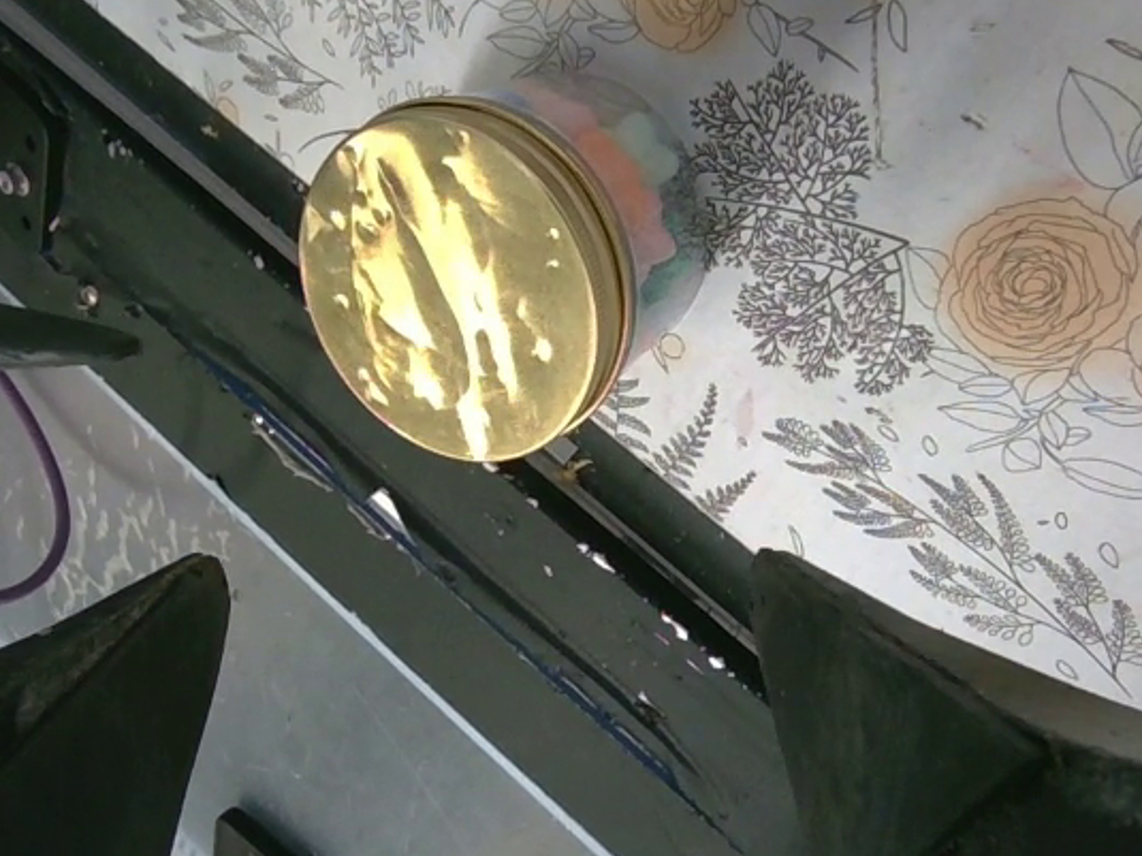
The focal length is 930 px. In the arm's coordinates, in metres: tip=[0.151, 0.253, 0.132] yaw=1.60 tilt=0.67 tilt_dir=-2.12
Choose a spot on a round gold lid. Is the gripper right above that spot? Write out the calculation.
Round gold lid: pixel (460, 248)
Spot straight below the gripper: (762, 321)
Offset right in the picture ≈ -0.047 m
Offset up in the picture ≈ 0.029 m
Picture right, in the arm's axes = (cos(yaw), sin(yaw)) = (cos(1.60), sin(1.60)) = (-0.029, 1.000)
Picture up, in the arm's axes = (-sin(yaw), cos(yaw)) = (-1.000, -0.029)
Move = offset right · picture right + offset up · picture up = -0.047 · (-0.029, 1.000) + 0.029 · (-1.000, -0.029) = (-0.028, -0.048) m
Target = tip + move = (0.151, 0.253) + (-0.028, -0.048) = (0.123, 0.205) m
Distance to move = √((-0.028)² + (-0.048)²) = 0.056 m
Lined up (within 0.02 m)? 0.056 ≥ 0.02, so no
